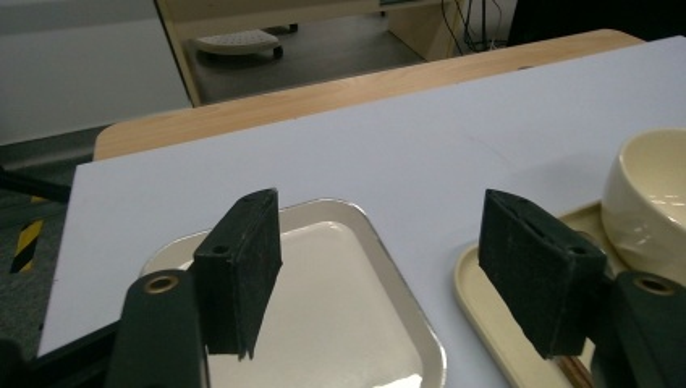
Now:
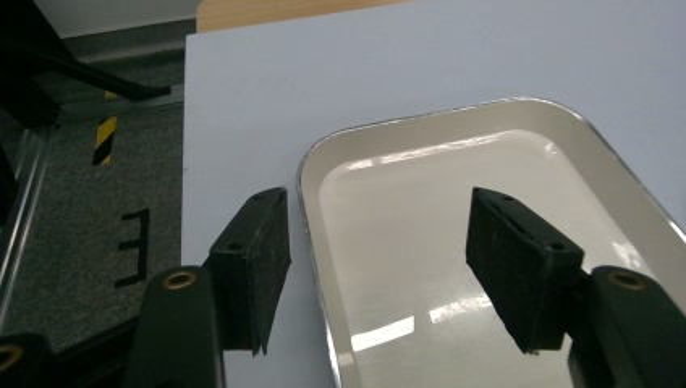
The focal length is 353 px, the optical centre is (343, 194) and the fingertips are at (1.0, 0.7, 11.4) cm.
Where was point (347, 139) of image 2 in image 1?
[184, 245]
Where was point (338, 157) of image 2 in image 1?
[178, 259]
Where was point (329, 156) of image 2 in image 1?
[168, 259]
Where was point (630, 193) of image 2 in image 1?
[387, 266]
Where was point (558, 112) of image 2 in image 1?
[347, 207]
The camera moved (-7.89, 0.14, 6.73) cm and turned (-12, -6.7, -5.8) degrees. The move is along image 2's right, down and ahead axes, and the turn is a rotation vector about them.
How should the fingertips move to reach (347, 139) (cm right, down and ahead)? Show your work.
Match in image 1: (184, 245)
Lens distortion: small
Without the rotation = (184, 245) rotated by (12, 6.7, 5.8) degrees = (231, 157)
Shift in x = 231 - 347 = -116 px
Pixels from centre = 231 - 343 = -112 px
Depth = (focal length * move right - pixels from centre * move ahead) / shift = (353 * (-7.89) - (-112) * 6.73) / (-116) = (-2785.17 - (-753.76)) / (-116) = -2031.41 / (-116) = 17.5 cm
Right of the camera = (x - centre x) * depth / focal length = (347 - 343) * 17.5 / 353 = 0.2 cm
Down from the camera = (y - centre y) * depth / focal length = (139 - 194) * 17.5 / 353 = -2.7 cm
From the fingertips = (right, down, depth) - fingertips = (0.2, -2.7, 17.5) - (1.0, 0.7, 11.4) = (-0.8, -3.4, 6.1) cm
Between the fingers? no
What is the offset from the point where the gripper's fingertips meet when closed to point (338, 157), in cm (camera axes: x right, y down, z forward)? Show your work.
Match in image 1: (178, 259)
Lens distortion: small
Without the rotation = (178, 259) rotated by (12, 6.7, 5.8) degrees = (226, 169)
Shift in x = 226 - 338 = -112 px
Pixels from centre = 226 - 343 = -117 px
Depth = (focal length * move right - pixels from centre * move ahead) / shift = (353 * (-7.89) - (-117) * 6.73) / (-112) = (-2785.17 - (-787.41)) / (-112) = -1997.76 / (-112) = 17.8 cm
Right of the camera = (x - centre x) * depth / focal length = (338 - 343) * 17.8 / 353 = -0.3 cm
Down from the camera = (y - centre y) * depth / focal length = (157 - 194) * 17.8 / 353 = -1.9 cm
From the fingertips = (right, down, depth) - fingertips = (-0.3, -1.9, 17.8) - (1.0, 0.7, 11.4) = (-1.3, -2.6, 6.4) cm
Between the fingers? no
